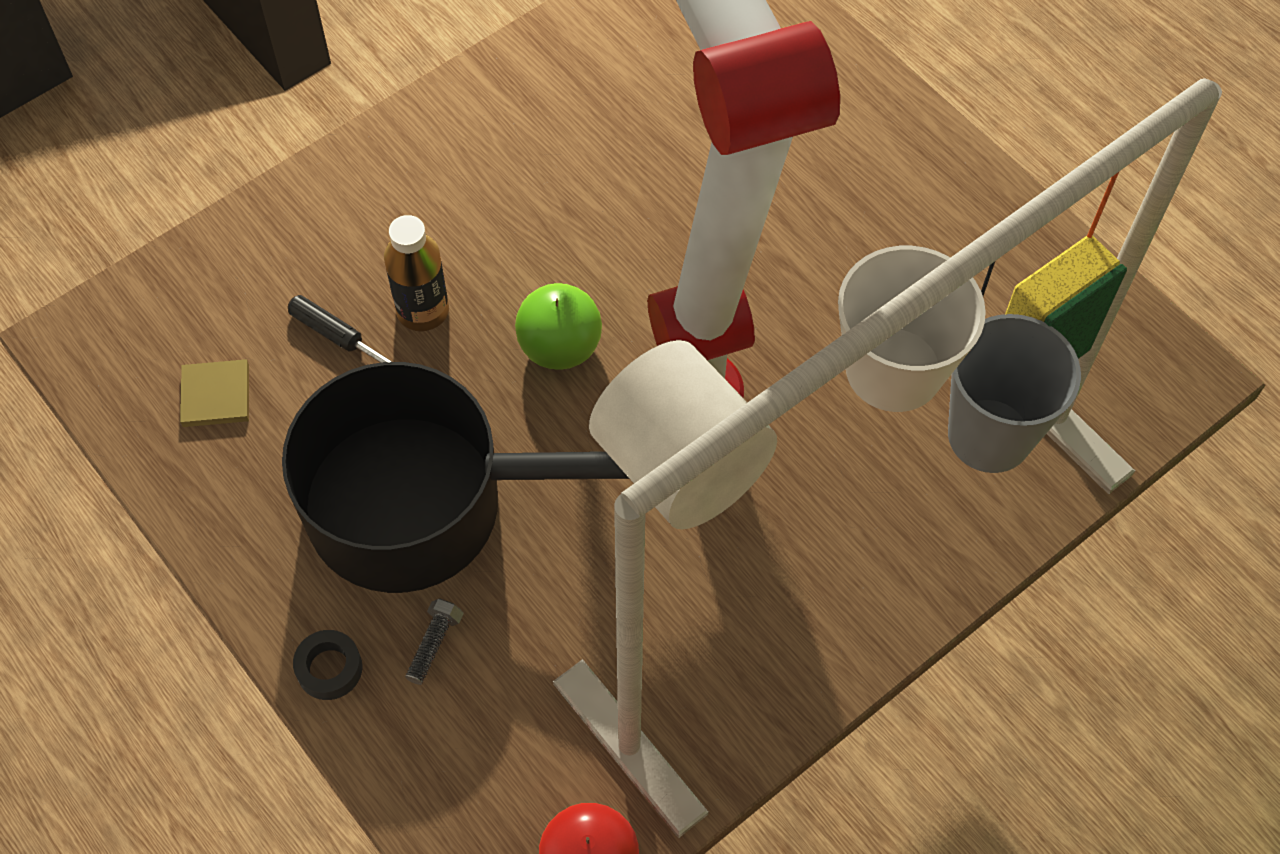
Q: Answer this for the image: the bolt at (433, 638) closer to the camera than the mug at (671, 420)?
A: nope
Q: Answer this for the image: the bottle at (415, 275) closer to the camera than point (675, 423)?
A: nope
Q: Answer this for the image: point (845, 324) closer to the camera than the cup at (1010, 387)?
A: yep
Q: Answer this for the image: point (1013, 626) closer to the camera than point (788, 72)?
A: nope
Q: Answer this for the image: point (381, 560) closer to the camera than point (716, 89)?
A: nope
